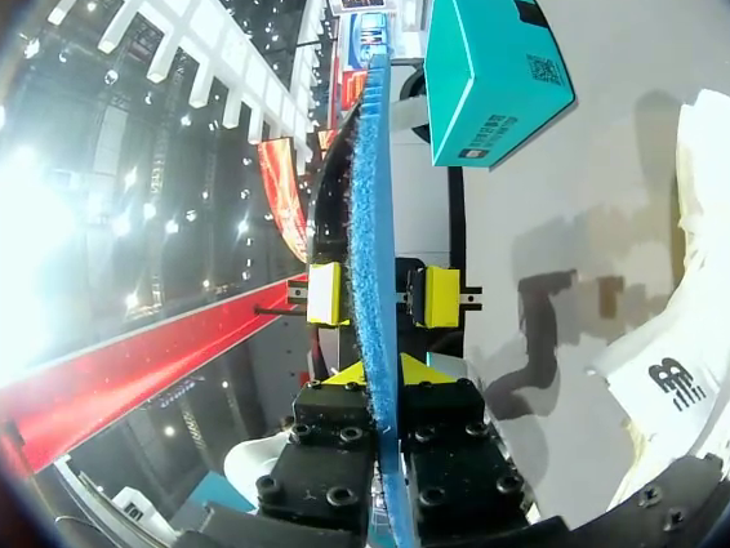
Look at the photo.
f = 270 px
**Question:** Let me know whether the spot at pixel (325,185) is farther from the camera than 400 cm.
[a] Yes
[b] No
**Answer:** b

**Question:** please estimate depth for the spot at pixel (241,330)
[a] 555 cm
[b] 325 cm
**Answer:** a

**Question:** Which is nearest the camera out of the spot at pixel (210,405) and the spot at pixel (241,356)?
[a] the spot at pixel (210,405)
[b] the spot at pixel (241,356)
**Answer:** a

